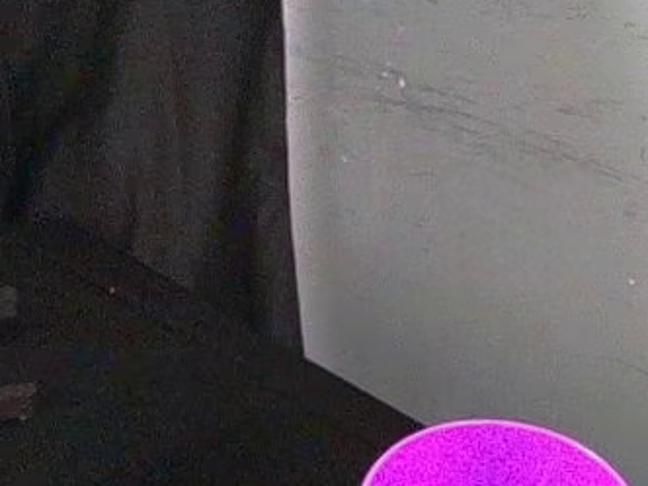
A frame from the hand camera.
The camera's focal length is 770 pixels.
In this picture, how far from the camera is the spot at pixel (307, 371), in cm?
roughly 63.7 cm
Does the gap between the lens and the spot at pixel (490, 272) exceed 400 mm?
yes
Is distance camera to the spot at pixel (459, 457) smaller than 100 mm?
no
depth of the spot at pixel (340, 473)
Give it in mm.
roughly 525 mm
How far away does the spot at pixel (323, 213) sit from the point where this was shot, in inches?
roughly 41.5 in
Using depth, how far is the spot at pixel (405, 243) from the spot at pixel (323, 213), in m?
roughly 0.148 m
